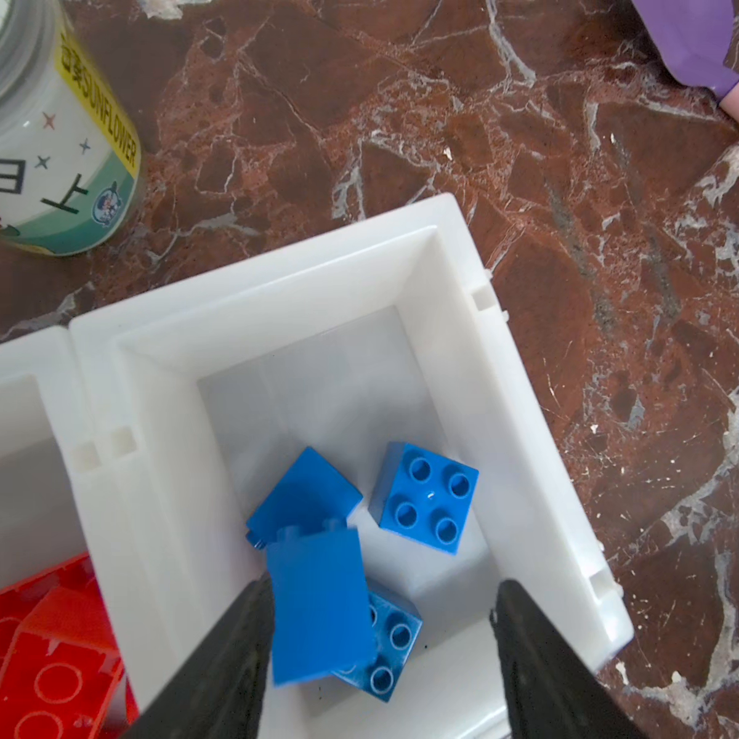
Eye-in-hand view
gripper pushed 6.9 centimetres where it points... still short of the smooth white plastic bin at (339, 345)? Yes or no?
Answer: yes
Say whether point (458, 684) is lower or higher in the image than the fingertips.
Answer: In the image, point (458, 684) appears lower than the fingertips.
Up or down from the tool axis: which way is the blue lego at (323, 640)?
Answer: In the gripper frame, pointing straight at the blue lego at (323, 640) requires the gripper to move down.
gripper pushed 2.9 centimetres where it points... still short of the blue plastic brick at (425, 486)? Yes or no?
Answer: yes
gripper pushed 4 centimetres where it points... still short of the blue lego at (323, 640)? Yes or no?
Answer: no
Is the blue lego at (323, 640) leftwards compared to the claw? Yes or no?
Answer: yes
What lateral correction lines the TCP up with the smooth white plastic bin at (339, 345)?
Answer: 2 centimetres left.
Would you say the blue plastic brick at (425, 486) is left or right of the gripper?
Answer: Right, as far as I can tell.
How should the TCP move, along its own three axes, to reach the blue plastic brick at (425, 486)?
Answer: You'd move 2 centimetres right, 2 centimetres down and 6 centimetres forward.
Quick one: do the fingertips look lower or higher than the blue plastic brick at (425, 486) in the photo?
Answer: In the photo, the fingertips appear lower than the blue plastic brick at (425, 486).
